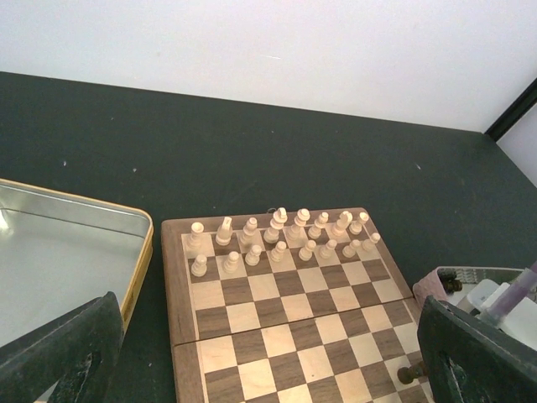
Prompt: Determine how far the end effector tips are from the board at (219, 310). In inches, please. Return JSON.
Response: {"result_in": 9.9}

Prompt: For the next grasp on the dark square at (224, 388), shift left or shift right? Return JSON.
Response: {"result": "left"}

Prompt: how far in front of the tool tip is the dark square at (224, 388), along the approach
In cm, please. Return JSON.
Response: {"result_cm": 11.6}

